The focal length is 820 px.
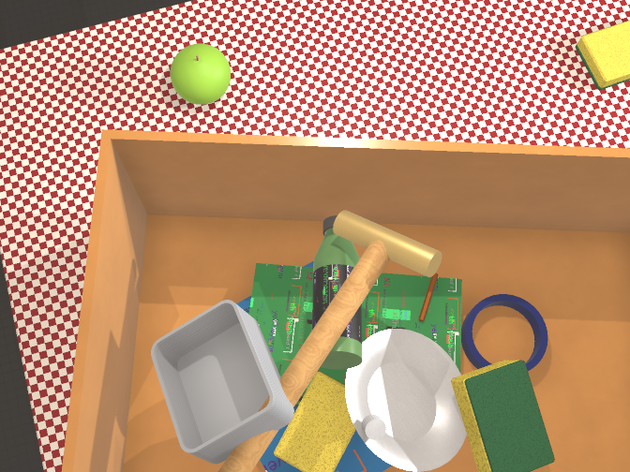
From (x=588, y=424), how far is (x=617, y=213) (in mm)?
236

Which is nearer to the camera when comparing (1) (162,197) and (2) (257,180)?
(2) (257,180)

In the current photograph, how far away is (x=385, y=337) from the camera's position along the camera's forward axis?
2.789 feet

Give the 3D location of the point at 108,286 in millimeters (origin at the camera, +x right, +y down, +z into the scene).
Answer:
(-197, 48, 772)

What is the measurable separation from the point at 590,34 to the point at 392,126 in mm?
276

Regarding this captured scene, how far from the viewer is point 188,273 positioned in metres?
0.946

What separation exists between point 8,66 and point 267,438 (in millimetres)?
602

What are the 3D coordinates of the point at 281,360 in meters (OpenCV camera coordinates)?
(-0.036, 0.135, 0.889)

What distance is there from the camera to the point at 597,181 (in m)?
0.829

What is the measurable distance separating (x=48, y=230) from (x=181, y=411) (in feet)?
1.081

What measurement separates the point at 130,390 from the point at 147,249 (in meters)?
0.165

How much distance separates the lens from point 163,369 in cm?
76.9

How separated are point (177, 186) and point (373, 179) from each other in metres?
0.211

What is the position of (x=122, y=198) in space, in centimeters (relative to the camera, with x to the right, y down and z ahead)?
(-19.5, -3.8, 82.0)

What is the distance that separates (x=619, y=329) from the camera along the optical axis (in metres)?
0.944

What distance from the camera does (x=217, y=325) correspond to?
0.790 m

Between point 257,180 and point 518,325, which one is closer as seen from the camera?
point 257,180

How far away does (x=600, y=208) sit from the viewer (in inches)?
35.59

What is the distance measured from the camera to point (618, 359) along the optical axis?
93.4 cm

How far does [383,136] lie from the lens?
1.011 meters
